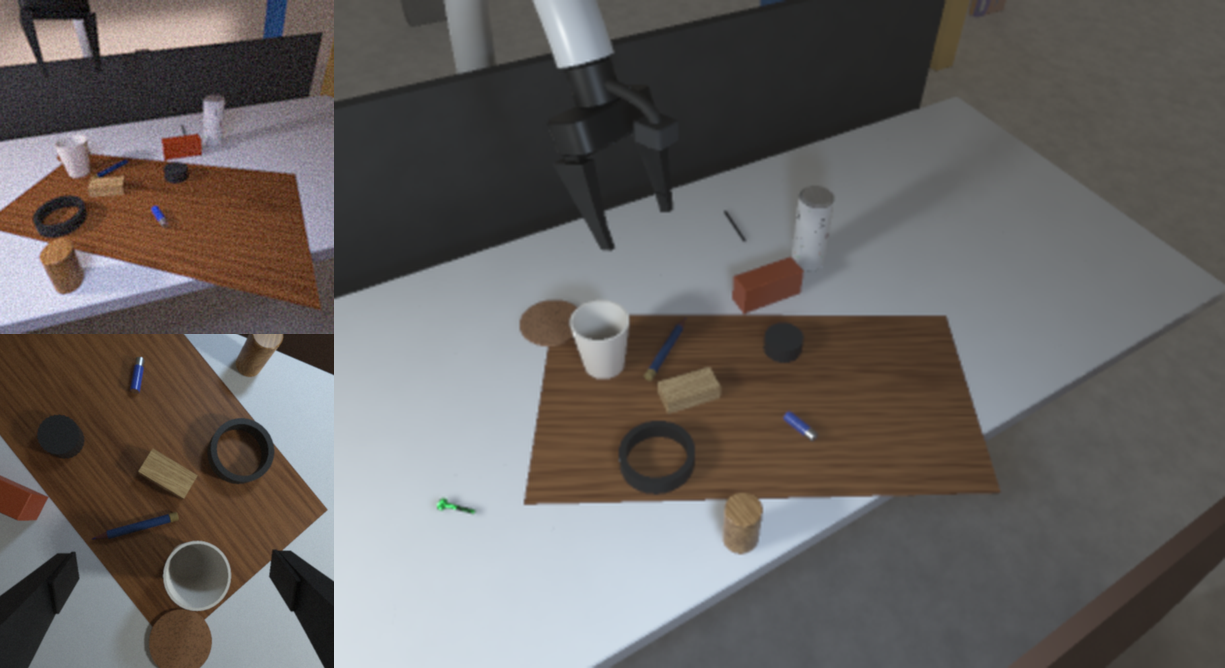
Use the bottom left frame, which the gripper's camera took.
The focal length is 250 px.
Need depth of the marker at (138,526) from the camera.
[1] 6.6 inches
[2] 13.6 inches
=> 2
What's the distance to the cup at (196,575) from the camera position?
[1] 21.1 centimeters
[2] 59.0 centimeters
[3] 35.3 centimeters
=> 3
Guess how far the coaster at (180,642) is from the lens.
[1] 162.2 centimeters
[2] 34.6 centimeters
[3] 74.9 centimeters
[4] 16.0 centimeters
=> 2
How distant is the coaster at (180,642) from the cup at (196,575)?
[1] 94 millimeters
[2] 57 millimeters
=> 1
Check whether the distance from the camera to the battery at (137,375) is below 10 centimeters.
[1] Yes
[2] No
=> 2
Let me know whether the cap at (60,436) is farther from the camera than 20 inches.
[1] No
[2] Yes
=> 1
